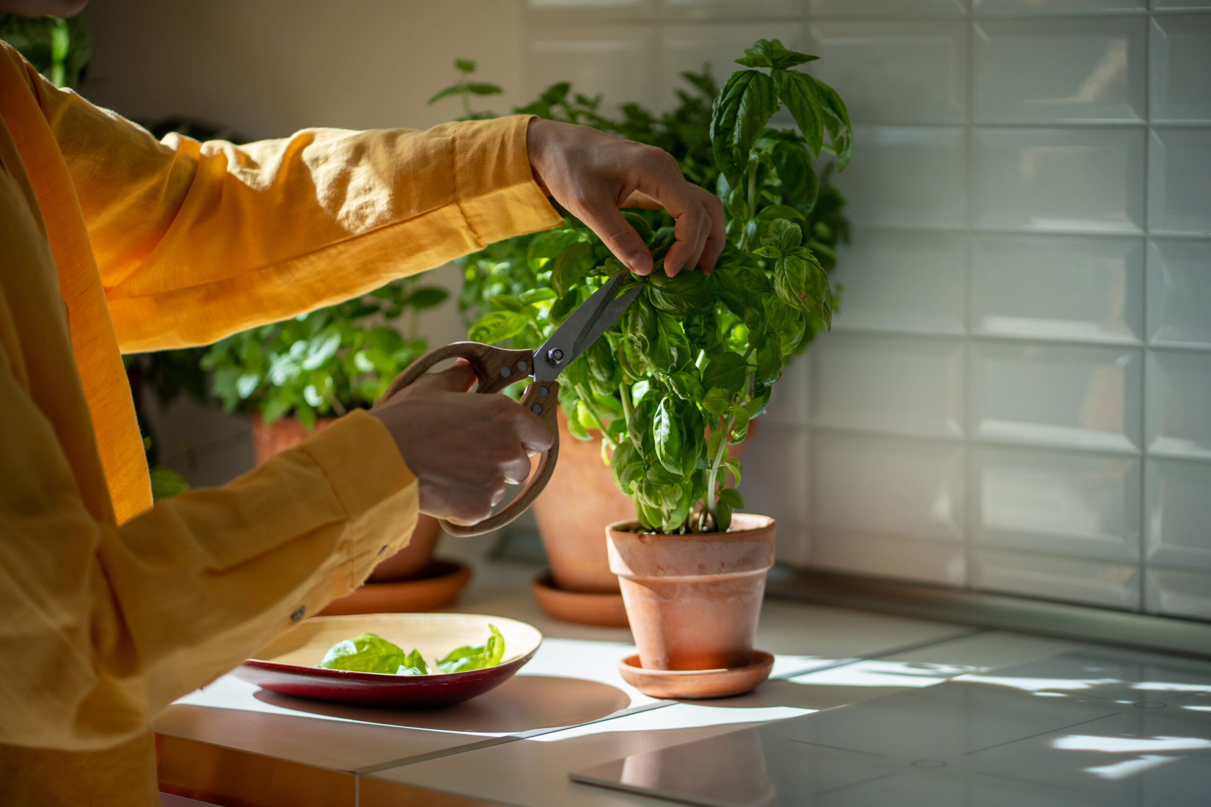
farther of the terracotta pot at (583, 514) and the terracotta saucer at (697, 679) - The terracotta pot.
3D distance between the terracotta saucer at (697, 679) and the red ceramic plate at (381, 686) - 0.8 ft.
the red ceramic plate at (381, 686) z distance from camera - 4.2 ft.
